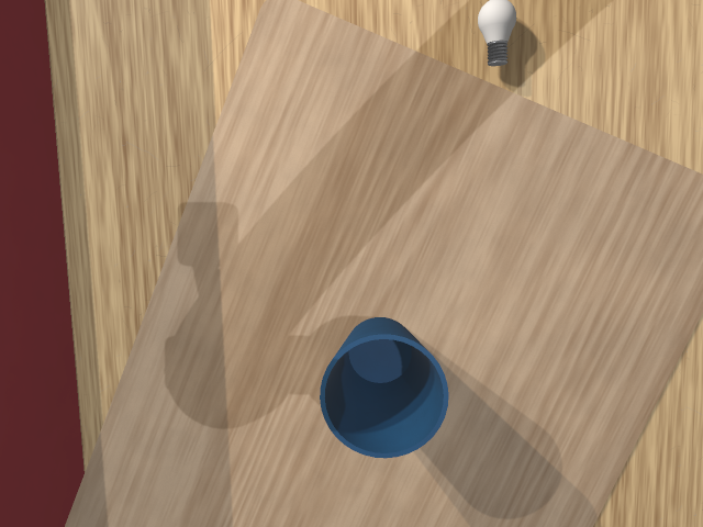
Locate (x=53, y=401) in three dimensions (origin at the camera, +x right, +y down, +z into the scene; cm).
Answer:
(-47.3, 21.8, 89.7)

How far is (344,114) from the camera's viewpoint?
408 mm

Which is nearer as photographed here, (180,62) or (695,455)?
(180,62)

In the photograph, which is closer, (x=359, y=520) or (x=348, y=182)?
(x=348, y=182)

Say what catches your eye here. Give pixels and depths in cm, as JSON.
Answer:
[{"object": "bulb", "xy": [497, 29], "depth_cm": 37.8}, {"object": "cup", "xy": [383, 391], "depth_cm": 41.4}]

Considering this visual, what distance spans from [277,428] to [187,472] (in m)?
0.08

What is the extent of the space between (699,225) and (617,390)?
5.30 inches

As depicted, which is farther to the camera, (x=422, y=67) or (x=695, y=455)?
(x=695, y=455)

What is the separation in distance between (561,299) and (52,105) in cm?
85.1

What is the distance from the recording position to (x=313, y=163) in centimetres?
41.2

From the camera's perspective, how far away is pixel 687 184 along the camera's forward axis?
0.41 m

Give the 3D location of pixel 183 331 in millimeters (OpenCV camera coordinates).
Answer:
(-127, 51, 430)

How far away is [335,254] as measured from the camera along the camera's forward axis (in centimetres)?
42.0

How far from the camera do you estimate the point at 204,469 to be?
0.44 metres

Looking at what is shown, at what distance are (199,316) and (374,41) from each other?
23.9cm

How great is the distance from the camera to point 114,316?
0.43m

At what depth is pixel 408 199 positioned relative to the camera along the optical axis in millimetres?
414

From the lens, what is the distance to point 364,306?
1.393ft
